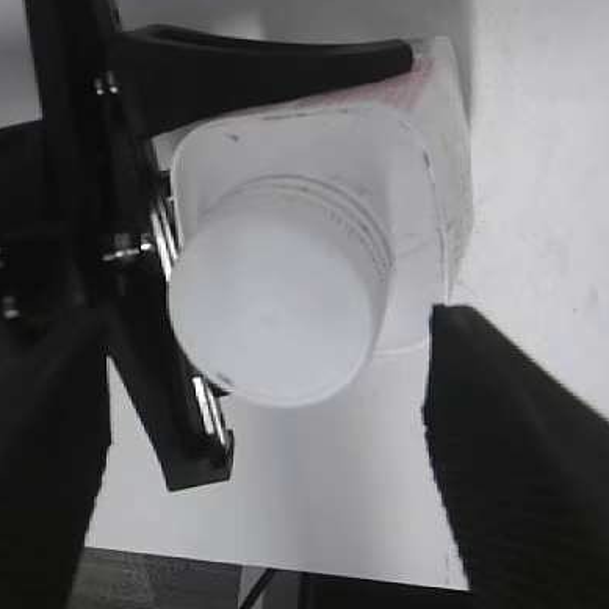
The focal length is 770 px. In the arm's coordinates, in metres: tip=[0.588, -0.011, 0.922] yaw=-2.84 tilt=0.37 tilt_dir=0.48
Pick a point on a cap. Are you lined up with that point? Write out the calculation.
Cap: pixel (270, 302)
Where the gripper would land: (309, 291)
Offset right in the picture ≈ -0.008 m
Offset up in the picture ≈ -0.004 m
Picture right, in the arm's axes = (cos(yaw), sin(yaw)) = (cos(-2.84), sin(-2.84)) = (-0.955, -0.297)
Picture up, in the arm's axes = (-sin(yaw), cos(yaw)) = (0.297, -0.955)
Move = offset right × picture right + offset up × picture up = -0.008 × (-0.955, -0.297) + (-0.004) × (0.297, -0.955) = (0.006, 0.006) m
Goal = tip + move = (0.588, -0.011) + (0.006, 0.006) = (0.594, -0.005) m
Length of the move = √(0.006² + 0.006²) = 0.008 m
Lined up (within 0.02 m)? 0.008 < 0.02, so yes
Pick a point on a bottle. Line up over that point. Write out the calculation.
Bottle: pixel (404, 179)
Where the gripper would land: (309, 291)
Offset right in the picture ≈ 0.010 m
Offset up in the picture ≈ 0.008 m
Picture right, in the arm's axes = (cos(yaw), sin(yaw)) = (cos(-2.84), sin(-2.84)) = (-0.955, -0.297)
Picture up, in the arm's axes = (-sin(yaw), cos(yaw)) = (0.297, -0.955)
Move = offset right × picture right + offset up × picture up = 0.010 × (-0.955, -0.297) + 0.008 × (0.297, -0.955) = (-0.007, -0.011) m
Goal = tip + move = (0.588, -0.011) + (-0.007, -0.011) = (0.581, -0.022) m
Length of the move = √((-0.007)² + (-0.011)²) = 0.013 m
Lined up before moving (within 0.02 m)? 0.013 < 0.02, so yes
